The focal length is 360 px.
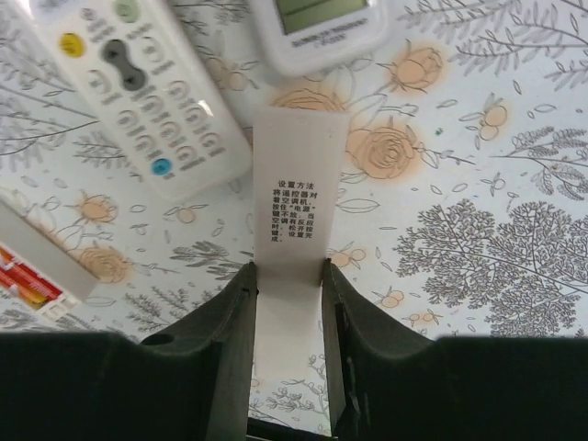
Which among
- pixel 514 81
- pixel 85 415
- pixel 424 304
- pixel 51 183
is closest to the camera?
pixel 85 415

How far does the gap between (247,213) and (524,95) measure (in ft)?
0.467

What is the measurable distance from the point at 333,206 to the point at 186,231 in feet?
0.336

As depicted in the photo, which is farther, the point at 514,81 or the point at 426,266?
the point at 426,266

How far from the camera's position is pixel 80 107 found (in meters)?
0.163

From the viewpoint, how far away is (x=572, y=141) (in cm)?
17.2

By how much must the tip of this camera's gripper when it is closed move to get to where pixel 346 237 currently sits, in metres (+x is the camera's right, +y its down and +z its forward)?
(0.031, -0.012, 0.052)

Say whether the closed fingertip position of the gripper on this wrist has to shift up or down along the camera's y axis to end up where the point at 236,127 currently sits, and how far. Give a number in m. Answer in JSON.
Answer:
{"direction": "up", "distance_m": 0.059}

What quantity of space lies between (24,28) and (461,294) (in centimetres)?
26.0

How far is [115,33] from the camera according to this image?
0.418 ft

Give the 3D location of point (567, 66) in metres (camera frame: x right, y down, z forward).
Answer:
(0.118, -0.068, 0.154)

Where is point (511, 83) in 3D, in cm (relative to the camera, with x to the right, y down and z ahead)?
(9.6, -6.3, 15.8)

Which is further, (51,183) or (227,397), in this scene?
(51,183)

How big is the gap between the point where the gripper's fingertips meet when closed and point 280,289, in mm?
12

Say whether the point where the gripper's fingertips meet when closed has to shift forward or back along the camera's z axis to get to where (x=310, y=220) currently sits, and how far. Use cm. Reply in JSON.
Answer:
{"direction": "back", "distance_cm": 1.8}

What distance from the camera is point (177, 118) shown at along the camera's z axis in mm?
144

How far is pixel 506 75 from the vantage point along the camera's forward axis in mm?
156

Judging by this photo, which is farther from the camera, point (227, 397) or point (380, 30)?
point (380, 30)

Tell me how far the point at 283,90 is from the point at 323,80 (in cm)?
1.8

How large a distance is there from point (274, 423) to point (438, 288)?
7.26 inches

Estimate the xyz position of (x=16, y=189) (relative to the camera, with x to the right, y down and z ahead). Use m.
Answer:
(-0.144, -0.018, 0.185)

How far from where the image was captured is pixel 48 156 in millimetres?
176

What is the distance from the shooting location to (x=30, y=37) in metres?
0.148

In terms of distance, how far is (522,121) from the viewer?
16.7 centimetres

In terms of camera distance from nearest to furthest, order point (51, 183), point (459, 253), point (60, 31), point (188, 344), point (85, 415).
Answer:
point (85, 415) < point (188, 344) < point (60, 31) < point (51, 183) < point (459, 253)

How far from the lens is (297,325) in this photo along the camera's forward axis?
0.566ft

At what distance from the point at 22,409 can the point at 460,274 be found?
0.731 feet
